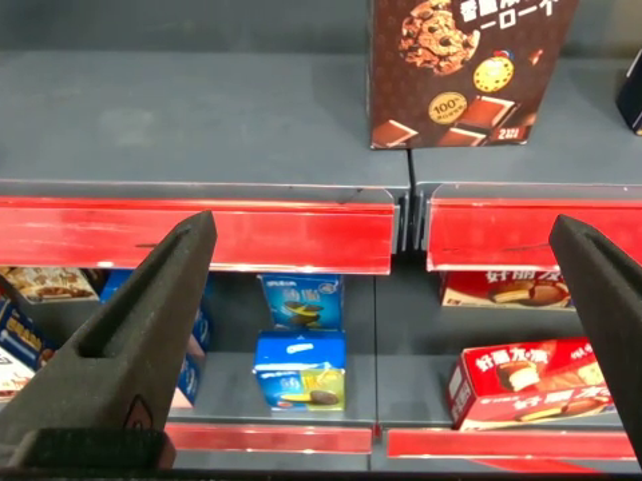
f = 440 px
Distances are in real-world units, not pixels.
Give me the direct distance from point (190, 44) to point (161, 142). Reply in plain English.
Between point (190, 44) and point (161, 142), the distance is 112mm.

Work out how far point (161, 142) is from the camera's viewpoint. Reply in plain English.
Along the camera's viewing axis, point (161, 142) is 271mm out.

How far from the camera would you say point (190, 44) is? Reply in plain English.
Point (190, 44) appears at a camera distance of 338mm.

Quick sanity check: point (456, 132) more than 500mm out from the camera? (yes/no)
no

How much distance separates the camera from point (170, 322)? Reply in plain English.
In camera coordinates, point (170, 322) has a depth of 93mm.

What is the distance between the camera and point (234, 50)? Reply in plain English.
From where the picture was taken, point (234, 50) is about 330mm away.

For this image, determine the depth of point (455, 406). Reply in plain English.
The distance between the lens and point (455, 406) is 553mm.

